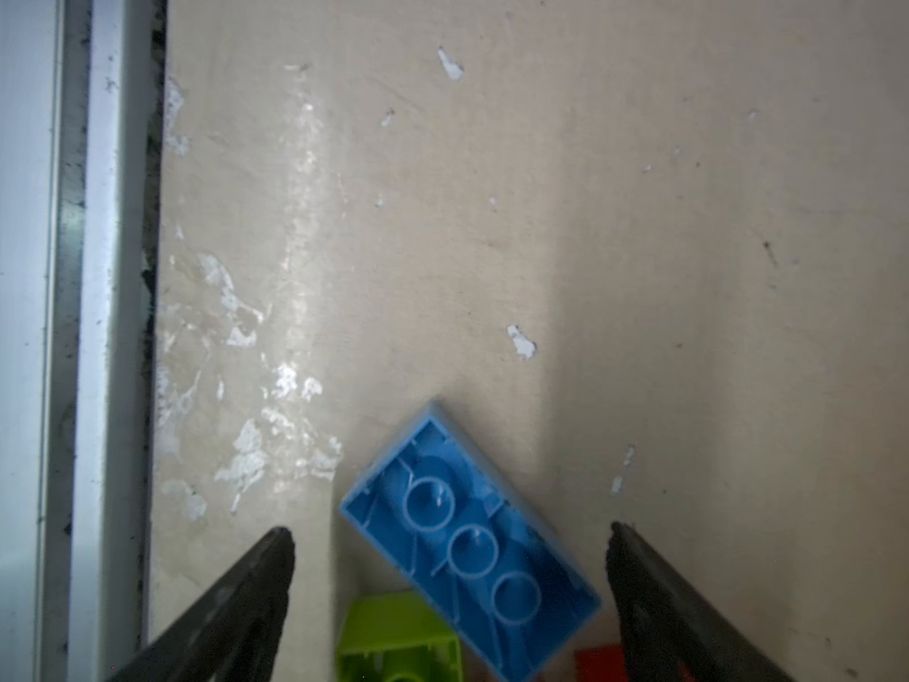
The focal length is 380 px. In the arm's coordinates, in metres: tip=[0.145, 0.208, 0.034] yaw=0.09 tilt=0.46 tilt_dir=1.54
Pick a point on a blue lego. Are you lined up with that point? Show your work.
Blue lego: at (435, 507)
Going straight down, the gripper lands at: (445, 549)
Error right in the picture: about -0.002 m
Error up in the picture: about 0.008 m
Picture right, in the arm's axes = (cos(yaw), sin(yaw)) = (cos(0.09), sin(0.09)) = (0.996, 0.090)
Picture up, in the arm's axes = (-sin(yaw), cos(yaw)) = (-0.090, 0.996)
Move = error right * picture right + error up * picture up = -0.002 * (0.996, 0.090) + 0.008 * (-0.090, 0.996) = (-0.003, 0.008) m
Target = tip + move = (0.145, 0.208) + (-0.003, 0.008) = (0.142, 0.216) m
Distance to move = sqrt((-0.003)^2 + 0.008^2) = 0.009 m
Lined up (within 0.02 m)? 0.009 < 0.02, so yes
